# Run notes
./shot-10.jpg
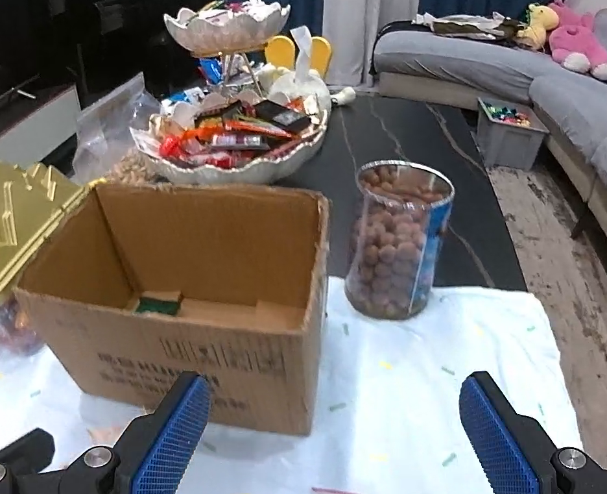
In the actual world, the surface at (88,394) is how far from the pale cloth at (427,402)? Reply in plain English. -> The distance of the surface at (88,394) from the pale cloth at (427,402) is about 33.2cm.
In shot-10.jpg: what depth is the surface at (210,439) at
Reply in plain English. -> The surface at (210,439) has a depth from the camera of 31.3cm.
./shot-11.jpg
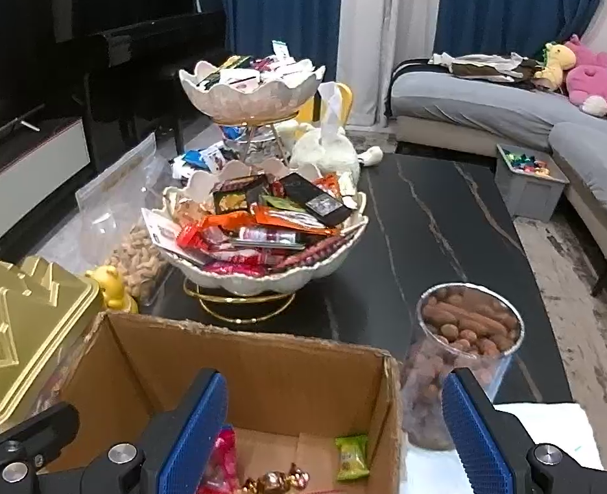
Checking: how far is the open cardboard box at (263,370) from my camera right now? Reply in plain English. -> The estimated depth of the open cardboard box at (263,370) from the camera is 30.0cm.
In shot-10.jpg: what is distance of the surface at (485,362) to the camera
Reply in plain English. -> The distance from the camera to the surface at (485,362) is 36.1cm.
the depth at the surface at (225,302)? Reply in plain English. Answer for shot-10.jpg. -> The camera is separated from the surface at (225,302) by 42.8cm.
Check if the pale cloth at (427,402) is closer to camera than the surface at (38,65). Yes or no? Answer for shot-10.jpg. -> yes
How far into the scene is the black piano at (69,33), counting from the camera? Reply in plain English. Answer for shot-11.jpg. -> The camera sees the black piano at (69,33) at a depth of 138.2cm.
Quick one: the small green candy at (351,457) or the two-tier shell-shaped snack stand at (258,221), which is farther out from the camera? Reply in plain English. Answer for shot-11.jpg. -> Checking the two-tier shell-shaped snack stand at (258,221) against the small green candy at (351,457), the farther from the camera turns out to be the two-tier shell-shaped snack stand.
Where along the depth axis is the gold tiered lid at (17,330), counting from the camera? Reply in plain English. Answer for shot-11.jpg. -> The gold tiered lid at (17,330) sits 30.2cm from the camera.
